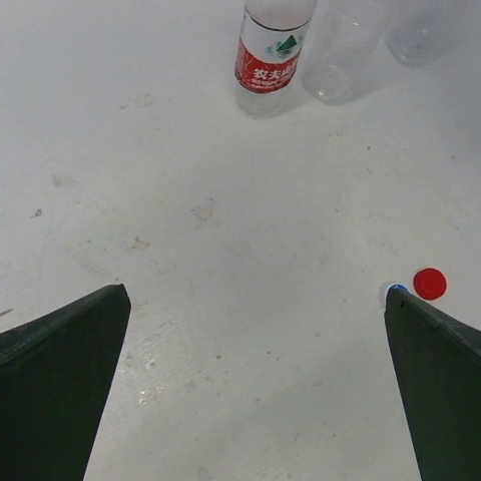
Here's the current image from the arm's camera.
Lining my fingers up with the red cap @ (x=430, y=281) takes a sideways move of 17 centimetres to the right.
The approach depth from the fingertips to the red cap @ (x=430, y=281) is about 17 centimetres.
